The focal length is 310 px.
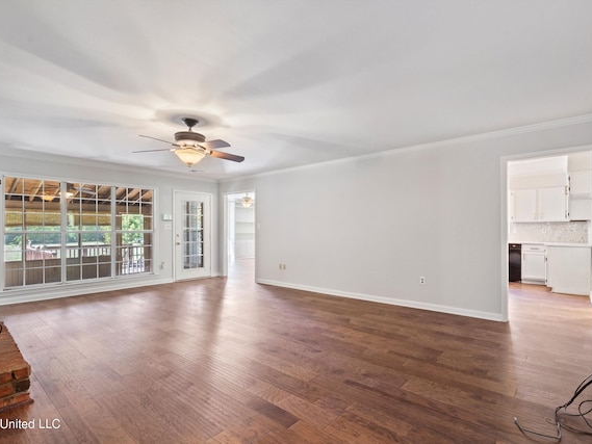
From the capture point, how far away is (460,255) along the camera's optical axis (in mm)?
4267

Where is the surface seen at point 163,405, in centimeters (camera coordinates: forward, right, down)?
(217, -90, 125)

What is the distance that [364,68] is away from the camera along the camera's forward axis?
2401 millimetres

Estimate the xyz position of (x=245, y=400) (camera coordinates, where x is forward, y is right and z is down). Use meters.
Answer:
(2.21, -0.35, 1.25)

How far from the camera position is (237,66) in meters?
2.39

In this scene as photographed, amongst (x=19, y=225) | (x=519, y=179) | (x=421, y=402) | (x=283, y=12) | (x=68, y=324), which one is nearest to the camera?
(x=283, y=12)

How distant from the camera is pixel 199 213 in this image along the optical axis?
773 centimetres

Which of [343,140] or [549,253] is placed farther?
[549,253]

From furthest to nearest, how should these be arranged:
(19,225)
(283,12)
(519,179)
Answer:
(519,179) → (19,225) → (283,12)

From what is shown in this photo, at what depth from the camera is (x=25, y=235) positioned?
5.38m

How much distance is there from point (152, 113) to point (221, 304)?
2.99 metres

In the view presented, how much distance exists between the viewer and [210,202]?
7.85 metres

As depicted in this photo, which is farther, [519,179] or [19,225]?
[519,179]

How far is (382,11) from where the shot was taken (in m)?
1.79

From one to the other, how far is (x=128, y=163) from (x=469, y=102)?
5.62 metres

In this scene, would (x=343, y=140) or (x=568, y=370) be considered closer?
(x=568, y=370)

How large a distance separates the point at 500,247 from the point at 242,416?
3638 millimetres

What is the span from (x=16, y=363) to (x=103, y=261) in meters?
4.28

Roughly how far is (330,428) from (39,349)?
3038mm

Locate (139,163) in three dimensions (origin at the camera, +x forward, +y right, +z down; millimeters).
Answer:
(5922, -2903, -1087)

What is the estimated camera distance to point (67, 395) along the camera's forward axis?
2300mm

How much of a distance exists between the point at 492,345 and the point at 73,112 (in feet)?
16.1

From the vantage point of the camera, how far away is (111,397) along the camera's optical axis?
7.42 feet
